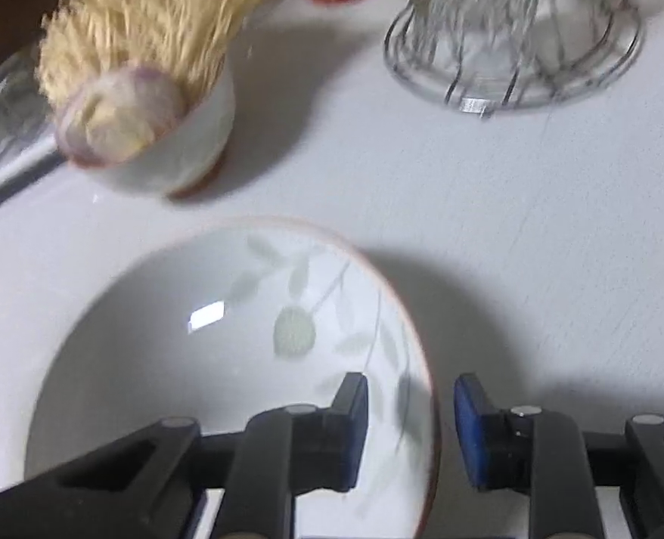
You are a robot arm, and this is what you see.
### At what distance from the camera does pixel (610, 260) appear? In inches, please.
8.7

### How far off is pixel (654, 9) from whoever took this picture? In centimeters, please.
29.8

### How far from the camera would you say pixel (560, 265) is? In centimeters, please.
23.0

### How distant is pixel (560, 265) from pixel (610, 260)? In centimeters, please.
2.3

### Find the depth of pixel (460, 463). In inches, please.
7.7

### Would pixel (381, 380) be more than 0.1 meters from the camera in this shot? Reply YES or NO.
YES

